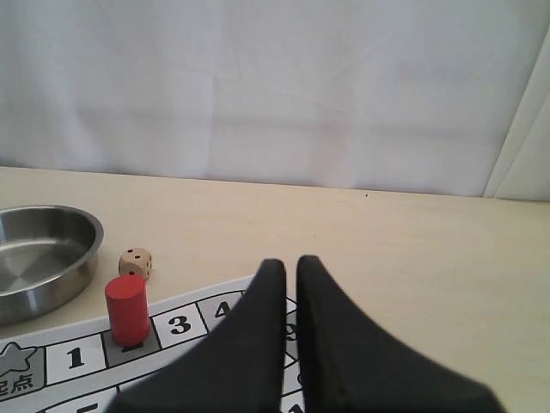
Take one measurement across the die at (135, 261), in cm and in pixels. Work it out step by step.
Real size ~ 3.4 cm
Opposite edges: (120, 259), (151, 265)
Apparent size = sqrt((151 - 120)**2 + (265 - 259)**2) = 32 px
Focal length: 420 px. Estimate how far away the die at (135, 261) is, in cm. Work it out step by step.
Distance from the camera = focal length * real size / apparent size = 420 * 3.4 / 32 = 44.6 cm
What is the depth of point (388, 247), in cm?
56.8
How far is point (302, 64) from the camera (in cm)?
65.4
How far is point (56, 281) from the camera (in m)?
0.406
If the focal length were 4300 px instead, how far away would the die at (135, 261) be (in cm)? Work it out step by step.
Distance from the camera = focal length * real size / apparent size = 4300 * 3.4 / 32 = 456.9 cm
